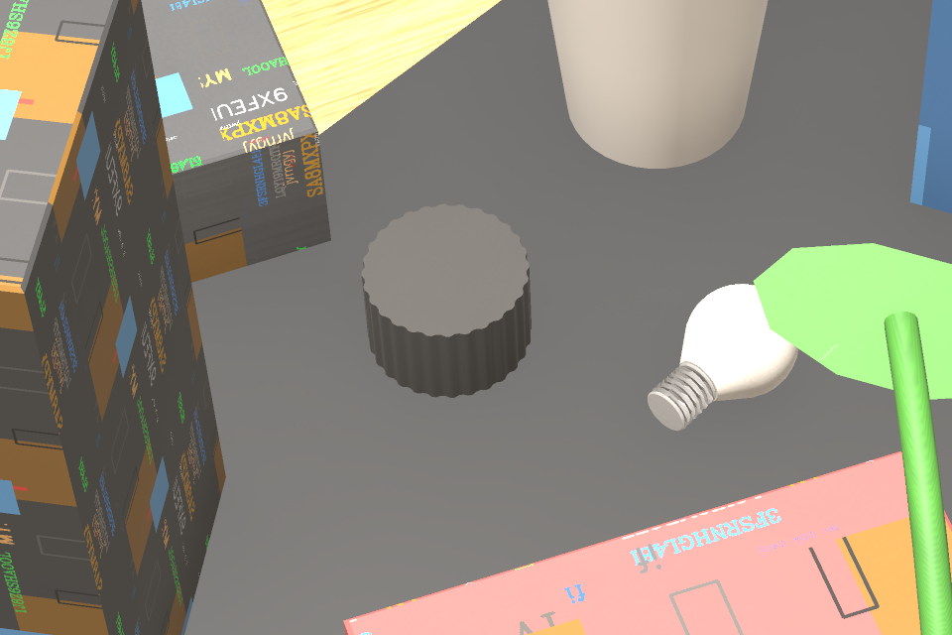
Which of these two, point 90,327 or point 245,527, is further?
point 245,527

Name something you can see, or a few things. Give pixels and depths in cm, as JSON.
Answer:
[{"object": "cap", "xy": [447, 300], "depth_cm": 75.9}]

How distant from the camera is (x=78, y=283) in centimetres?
60.5

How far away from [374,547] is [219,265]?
91mm

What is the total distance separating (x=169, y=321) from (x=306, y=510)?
0.088 meters

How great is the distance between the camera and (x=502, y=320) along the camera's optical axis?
0.757m

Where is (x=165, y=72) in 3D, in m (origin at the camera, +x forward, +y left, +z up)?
(0.780, 0.076, 0.060)

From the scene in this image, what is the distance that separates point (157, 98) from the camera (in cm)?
64.9

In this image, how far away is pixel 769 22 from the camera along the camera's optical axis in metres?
0.842

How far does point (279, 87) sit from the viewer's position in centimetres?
77.6

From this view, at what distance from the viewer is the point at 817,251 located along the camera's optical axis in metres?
0.379

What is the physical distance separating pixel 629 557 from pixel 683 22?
263 millimetres

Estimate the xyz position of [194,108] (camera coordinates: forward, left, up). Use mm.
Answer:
(773, 68, 50)

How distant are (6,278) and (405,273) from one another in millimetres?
207

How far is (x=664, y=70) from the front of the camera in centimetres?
77.7

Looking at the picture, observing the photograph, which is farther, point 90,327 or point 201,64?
point 201,64

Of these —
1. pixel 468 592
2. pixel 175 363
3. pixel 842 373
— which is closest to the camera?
pixel 842 373

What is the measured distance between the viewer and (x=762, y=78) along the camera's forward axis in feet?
2.724
